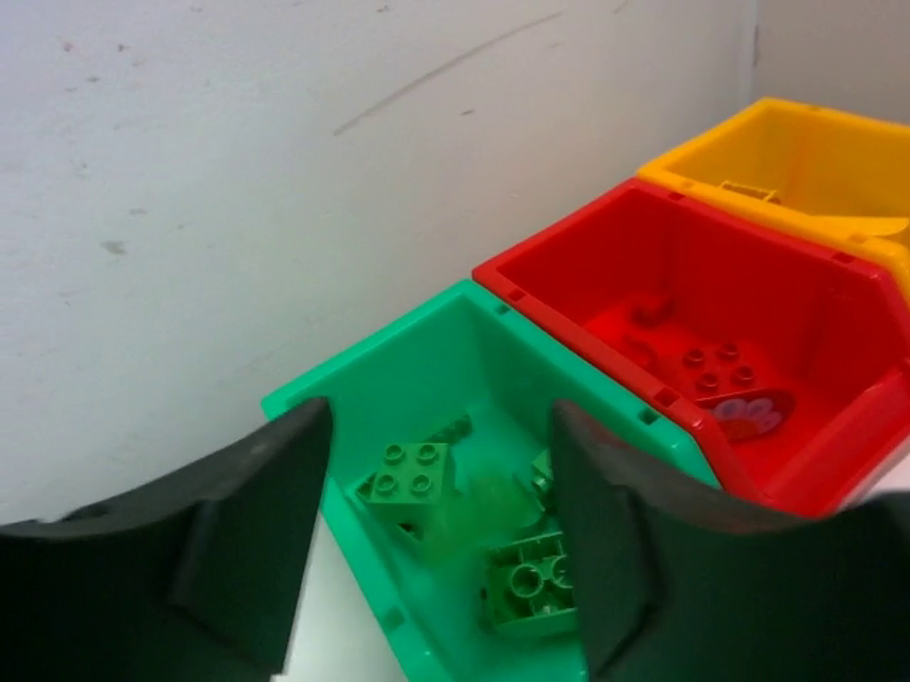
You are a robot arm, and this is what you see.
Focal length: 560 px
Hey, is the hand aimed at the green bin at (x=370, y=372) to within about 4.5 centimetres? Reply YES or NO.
NO.
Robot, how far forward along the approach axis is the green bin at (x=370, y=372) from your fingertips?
Roughly 77 millimetres.
